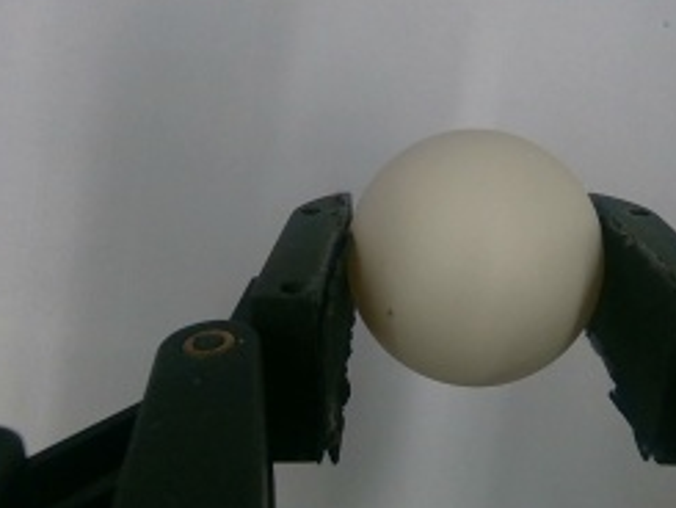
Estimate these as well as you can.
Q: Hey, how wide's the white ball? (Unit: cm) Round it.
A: About 3cm.
